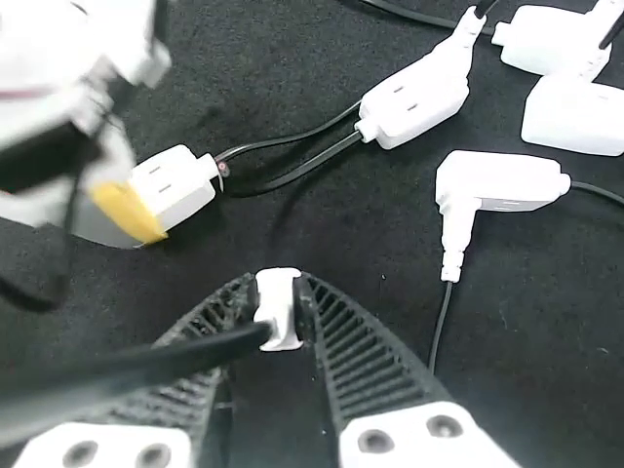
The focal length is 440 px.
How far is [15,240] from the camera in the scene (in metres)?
0.220

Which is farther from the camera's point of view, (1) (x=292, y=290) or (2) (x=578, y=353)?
(2) (x=578, y=353)

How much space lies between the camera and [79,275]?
0.214 m

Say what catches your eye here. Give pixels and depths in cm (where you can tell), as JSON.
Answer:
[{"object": "small white two-prong plug", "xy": [278, 312], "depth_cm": 12.7}, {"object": "held socket", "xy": [176, 186], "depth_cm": 19.8}, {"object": "black cable", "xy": [108, 374]}, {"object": "angled white plug", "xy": [502, 186], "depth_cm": 19.3}]

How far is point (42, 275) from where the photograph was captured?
8.45 inches

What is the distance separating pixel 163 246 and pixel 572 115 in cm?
20.6

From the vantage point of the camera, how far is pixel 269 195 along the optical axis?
22.3cm

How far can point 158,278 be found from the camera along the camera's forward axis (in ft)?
0.697

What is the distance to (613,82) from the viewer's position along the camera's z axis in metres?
0.236

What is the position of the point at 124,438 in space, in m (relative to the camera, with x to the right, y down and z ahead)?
(-0.030, 0.035, 0.073)

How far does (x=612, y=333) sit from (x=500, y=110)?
0.393 feet

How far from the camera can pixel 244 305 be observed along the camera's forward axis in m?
0.117

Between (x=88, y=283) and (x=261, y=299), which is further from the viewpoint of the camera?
(x=88, y=283)

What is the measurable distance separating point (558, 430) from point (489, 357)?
39 millimetres

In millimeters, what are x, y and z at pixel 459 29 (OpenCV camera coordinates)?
(69, -90, 201)

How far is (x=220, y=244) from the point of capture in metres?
0.217
